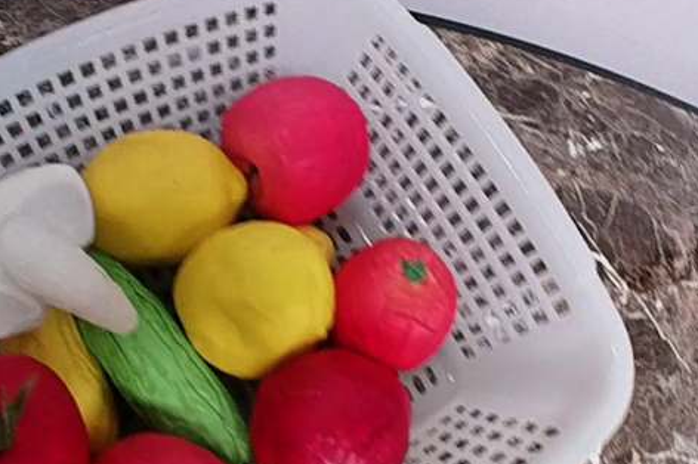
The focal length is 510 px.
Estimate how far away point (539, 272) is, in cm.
21.8
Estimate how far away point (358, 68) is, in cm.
24.9
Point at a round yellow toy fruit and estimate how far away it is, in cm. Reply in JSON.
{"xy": [253, 291], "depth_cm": 20.2}
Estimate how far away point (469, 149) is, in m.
0.227
